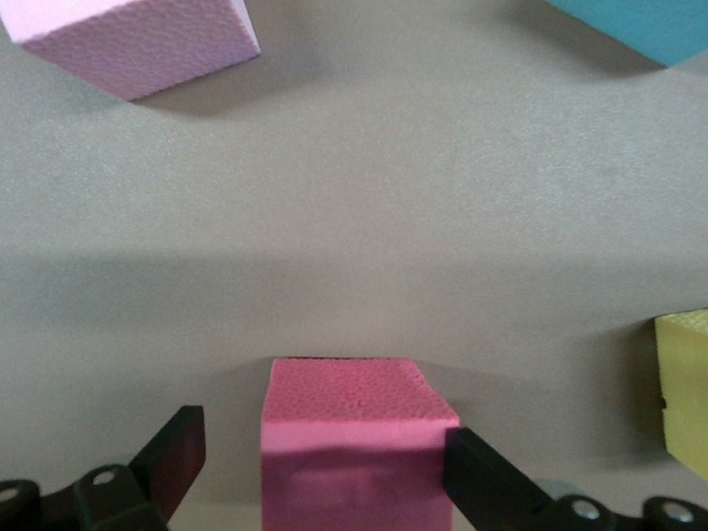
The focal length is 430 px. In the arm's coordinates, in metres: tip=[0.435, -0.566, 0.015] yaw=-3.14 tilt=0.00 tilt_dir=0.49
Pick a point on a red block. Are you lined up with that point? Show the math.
Red block: pixel (354, 410)
Where the gripper would land: (330, 432)
Gap right in the image ~ 0.010 m
Gap up in the image ~ 0.022 m
Image right, in the arm's axes = (cos(yaw), sin(yaw)) = (cos(-3.14), sin(-3.14)) = (-1.000, -0.002)
Image up, in the arm's axes = (-sin(yaw), cos(yaw)) = (0.002, -1.000)
Move = gap right * image right + gap up * image up = 0.010 * (-1.000, -0.002) + 0.022 * (0.002, -1.000) = (-0.010, -0.022) m
Target = tip + move = (0.435, -0.566) + (-0.010, -0.022) = (0.425, -0.588) m
Length of the move = sqrt((-0.010)**2 + (-0.022)**2) = 0.024 m
Lined up (within 0.02 m)? 0.024 >= 0.02, so no
